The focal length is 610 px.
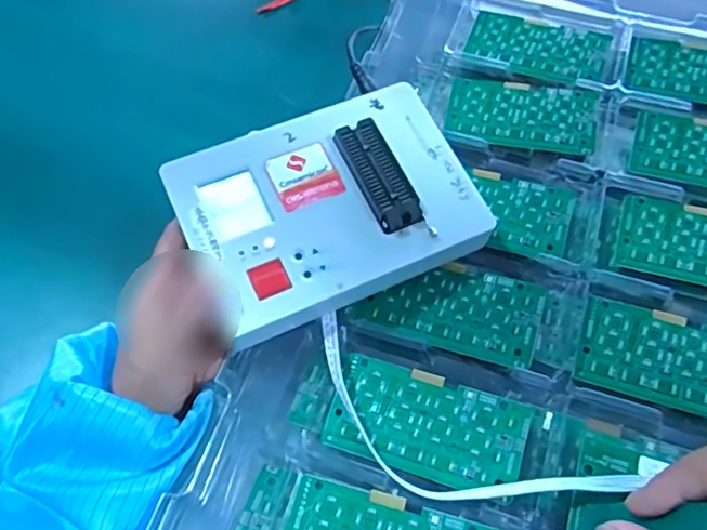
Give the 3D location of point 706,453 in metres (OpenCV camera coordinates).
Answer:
(0.131, 0.070, 0.227)

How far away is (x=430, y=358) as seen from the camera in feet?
1.057

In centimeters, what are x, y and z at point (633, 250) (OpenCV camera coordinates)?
(16.0, -0.8, 35.1)

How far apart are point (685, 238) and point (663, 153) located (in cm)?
6.5

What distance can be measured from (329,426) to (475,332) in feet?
0.296

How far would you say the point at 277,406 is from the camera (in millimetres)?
314

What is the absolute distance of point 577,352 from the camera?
32.1 centimetres

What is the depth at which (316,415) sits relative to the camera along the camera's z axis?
0.309 m

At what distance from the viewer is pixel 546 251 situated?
0.346m

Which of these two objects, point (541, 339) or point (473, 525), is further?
point (541, 339)

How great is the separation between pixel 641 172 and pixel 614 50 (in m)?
0.101

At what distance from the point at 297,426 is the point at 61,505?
0.111 m

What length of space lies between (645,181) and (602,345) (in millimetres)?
117

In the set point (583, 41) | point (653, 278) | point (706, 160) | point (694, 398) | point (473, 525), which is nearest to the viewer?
point (473, 525)

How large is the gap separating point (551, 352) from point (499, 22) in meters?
0.247

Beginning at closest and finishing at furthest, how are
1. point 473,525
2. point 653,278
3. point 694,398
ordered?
1. point 473,525
2. point 694,398
3. point 653,278

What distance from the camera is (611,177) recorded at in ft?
1.229

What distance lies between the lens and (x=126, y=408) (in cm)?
28.5

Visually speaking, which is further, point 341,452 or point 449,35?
point 449,35

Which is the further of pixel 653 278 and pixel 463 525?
pixel 653 278

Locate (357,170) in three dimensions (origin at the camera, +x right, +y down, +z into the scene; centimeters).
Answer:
(0.2, -5.0, 32.5)

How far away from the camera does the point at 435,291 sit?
0.334 metres

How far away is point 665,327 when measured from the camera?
12.67 inches
